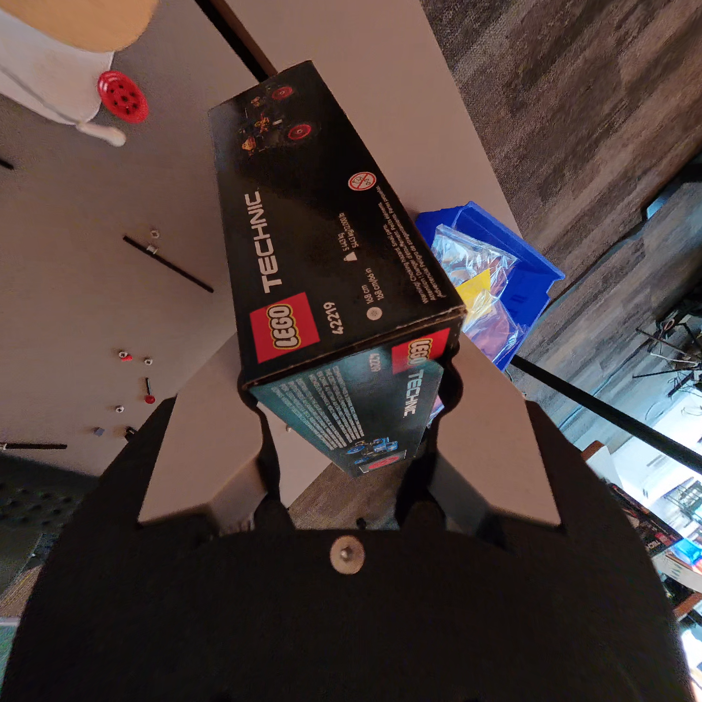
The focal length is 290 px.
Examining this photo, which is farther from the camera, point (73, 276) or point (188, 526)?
point (73, 276)

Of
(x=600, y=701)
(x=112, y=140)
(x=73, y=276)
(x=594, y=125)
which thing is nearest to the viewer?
(x=600, y=701)

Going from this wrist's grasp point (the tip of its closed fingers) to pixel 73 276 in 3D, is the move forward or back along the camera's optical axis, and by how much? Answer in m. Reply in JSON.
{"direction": "forward", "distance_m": 0.149}

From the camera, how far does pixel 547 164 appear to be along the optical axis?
126.9cm

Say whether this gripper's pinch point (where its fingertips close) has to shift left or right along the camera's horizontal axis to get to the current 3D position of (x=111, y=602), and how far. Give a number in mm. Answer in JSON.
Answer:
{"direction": "left", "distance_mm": 39}

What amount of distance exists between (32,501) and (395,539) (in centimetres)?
53.0

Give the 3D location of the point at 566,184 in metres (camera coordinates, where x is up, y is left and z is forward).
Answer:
(0.763, -0.990, 1.350)

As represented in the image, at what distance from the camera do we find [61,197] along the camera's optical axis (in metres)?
0.273

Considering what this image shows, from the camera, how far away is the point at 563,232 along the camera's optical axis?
1.467 meters

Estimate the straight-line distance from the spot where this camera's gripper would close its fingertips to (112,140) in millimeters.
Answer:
198

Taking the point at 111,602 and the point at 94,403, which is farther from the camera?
the point at 94,403

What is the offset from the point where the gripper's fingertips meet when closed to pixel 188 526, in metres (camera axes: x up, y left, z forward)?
(-0.049, 0.032, -0.096)

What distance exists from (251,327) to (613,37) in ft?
6.208

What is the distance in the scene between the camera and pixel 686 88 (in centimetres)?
135.0

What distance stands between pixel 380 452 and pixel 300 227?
146 mm

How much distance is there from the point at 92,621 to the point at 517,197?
1.626 metres

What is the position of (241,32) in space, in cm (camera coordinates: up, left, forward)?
(29.4, 10.1, 27.2)

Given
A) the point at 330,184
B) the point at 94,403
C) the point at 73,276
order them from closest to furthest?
the point at 330,184, the point at 73,276, the point at 94,403

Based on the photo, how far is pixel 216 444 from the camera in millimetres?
73

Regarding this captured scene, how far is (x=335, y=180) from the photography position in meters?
0.120

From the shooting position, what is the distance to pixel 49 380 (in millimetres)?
334

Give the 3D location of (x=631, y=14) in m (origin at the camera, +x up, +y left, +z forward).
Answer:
(1.278, -1.065, 1.117)

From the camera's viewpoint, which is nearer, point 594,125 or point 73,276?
point 73,276

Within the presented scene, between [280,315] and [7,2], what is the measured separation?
0.630 ft

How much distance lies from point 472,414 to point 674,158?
93.91 inches

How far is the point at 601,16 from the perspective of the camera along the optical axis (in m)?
1.079

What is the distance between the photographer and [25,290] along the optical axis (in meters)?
0.293
